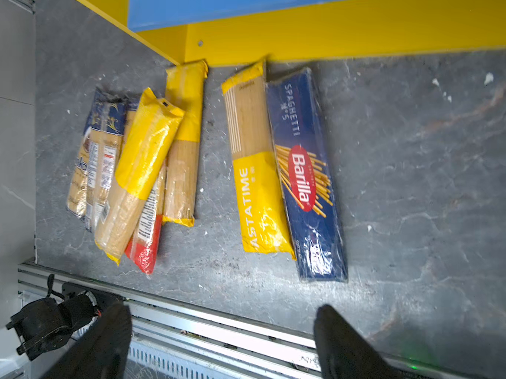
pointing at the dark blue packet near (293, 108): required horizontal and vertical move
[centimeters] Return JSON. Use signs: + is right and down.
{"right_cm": 10.1, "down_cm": -0.7}

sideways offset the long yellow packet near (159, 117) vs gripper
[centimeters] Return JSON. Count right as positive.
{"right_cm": -9.7}

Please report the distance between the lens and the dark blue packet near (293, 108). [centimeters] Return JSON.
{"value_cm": 34.3}

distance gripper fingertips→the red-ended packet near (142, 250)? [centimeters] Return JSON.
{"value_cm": 39.8}

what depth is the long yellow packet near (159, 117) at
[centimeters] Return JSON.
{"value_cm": 40.1}

